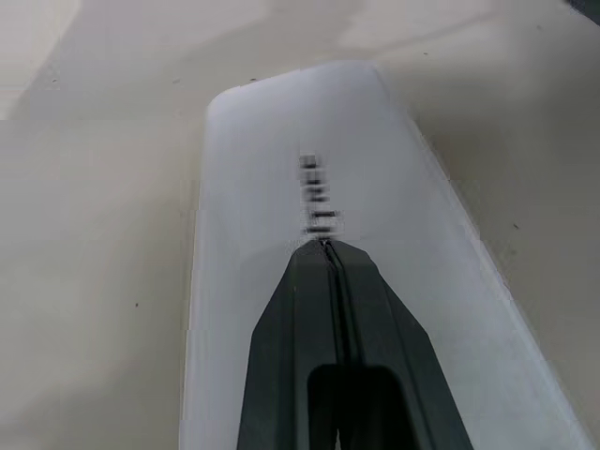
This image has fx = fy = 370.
From where the picture was taken, the surface at (x=454, y=340) is about 3.3 inches away.
From where the picture was taken, the surface at (x=200, y=266) is about 4.2 inches away.
From where the picture was taken, the surface at (x=469, y=245) is about 4.0 inches away.
From where the picture was taken, the surface at (x=196, y=285) is about 4.1 inches away.
From where the picture was taken, the surface at (x=501, y=292) is about 3.7 inches away.
